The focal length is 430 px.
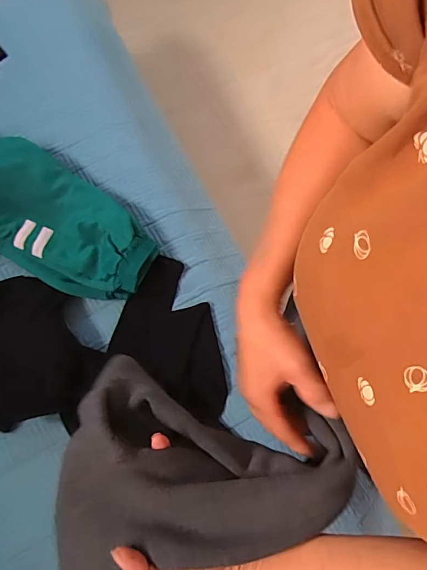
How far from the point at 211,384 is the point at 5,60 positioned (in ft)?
3.060

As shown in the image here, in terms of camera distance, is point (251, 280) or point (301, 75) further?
point (301, 75)

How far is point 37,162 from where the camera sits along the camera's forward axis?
872mm

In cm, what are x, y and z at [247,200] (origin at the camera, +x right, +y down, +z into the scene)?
(12.0, -29.9, 154.9)

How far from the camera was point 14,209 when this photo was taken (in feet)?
2.815

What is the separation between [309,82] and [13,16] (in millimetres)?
1097

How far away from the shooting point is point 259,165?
1.655 meters

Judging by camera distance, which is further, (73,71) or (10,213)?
(73,71)

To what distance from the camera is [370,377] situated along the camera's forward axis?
0.266 metres

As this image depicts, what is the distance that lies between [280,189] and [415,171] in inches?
7.29

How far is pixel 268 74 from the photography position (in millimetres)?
1676

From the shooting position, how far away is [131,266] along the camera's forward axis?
84.1 cm

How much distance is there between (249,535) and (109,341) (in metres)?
0.567

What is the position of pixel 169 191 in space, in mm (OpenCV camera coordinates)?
(-102, -213, 987)

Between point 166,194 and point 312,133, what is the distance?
61.7 centimetres

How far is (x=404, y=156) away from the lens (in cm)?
22.8

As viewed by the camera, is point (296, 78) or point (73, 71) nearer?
point (73, 71)

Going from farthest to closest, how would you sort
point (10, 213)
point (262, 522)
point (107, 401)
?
point (10, 213) → point (107, 401) → point (262, 522)

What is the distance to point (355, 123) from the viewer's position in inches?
14.46

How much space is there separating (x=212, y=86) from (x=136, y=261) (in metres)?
1.055

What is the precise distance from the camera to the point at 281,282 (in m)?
0.395

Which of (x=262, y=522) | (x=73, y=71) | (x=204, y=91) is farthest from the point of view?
(x=204, y=91)

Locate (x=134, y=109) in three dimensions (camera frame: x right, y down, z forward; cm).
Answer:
(-20.2, -44.6, 110.4)
